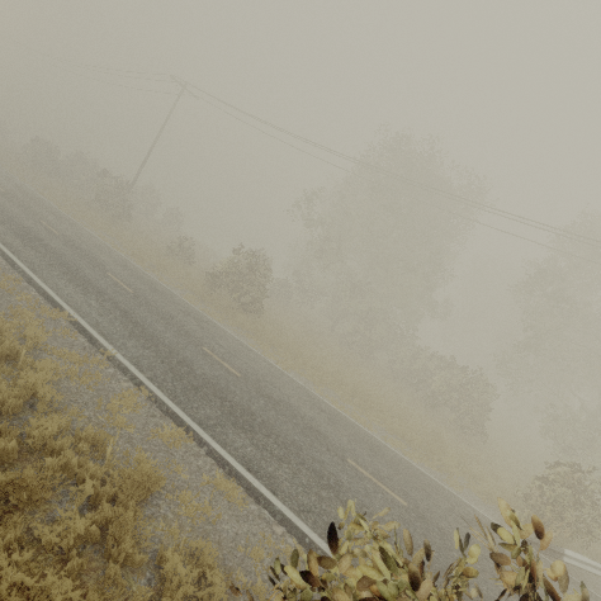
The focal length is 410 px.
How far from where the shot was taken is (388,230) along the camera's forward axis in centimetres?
2712

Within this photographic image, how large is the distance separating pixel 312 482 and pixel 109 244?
19176 mm

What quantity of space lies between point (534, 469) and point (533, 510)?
9.31 metres

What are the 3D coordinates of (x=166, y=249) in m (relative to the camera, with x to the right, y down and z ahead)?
(-9.25, -3.59, 27.62)

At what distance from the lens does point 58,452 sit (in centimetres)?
644

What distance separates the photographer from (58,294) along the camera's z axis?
12.0 m

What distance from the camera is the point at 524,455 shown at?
2457 centimetres

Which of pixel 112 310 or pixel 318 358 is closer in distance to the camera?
pixel 112 310

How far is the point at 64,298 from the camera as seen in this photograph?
1196cm

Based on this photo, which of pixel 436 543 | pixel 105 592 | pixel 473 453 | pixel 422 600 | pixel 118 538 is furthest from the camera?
pixel 473 453

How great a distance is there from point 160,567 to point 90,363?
5.40 meters

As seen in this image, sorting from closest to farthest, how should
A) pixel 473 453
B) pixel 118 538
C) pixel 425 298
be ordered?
pixel 118 538 → pixel 473 453 → pixel 425 298

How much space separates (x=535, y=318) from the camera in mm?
22472

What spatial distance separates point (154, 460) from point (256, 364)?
24.9 feet

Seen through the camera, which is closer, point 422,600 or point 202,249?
point 422,600

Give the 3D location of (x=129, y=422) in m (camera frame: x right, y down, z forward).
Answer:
(-3.45, 2.44, 8.31)

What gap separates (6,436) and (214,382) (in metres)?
5.63

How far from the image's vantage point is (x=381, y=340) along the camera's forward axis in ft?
92.7

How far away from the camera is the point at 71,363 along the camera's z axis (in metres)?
9.24

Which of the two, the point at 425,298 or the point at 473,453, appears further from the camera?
the point at 425,298

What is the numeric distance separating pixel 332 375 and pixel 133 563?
48.1 ft

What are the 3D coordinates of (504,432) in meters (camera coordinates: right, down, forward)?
(13.10, 8.45, 27.10)
